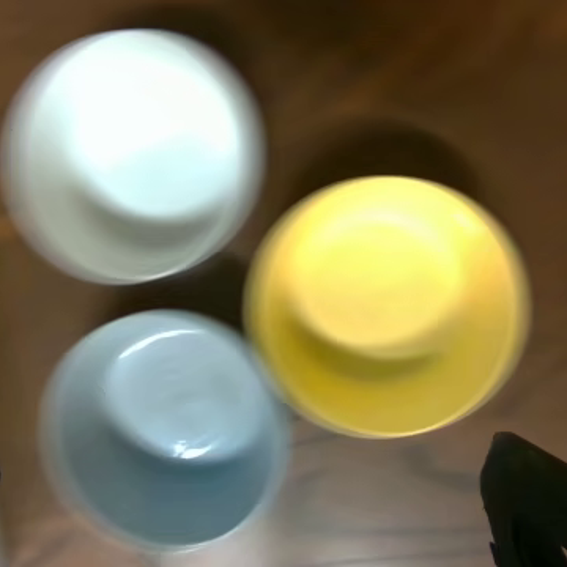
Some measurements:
To grasp the yellow cup at (388, 304), the jaws have to slide right.
For the fingertips to be even with the yellow cup at (388, 304), the arm must advance 174 mm.
